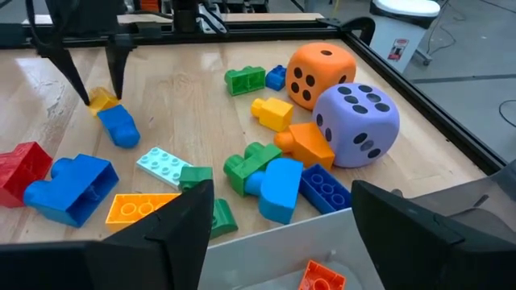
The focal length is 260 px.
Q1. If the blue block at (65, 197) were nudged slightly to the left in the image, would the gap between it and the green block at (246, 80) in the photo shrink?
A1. no

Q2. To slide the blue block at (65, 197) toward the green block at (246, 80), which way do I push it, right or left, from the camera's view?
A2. right

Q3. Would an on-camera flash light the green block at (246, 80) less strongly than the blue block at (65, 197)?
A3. yes

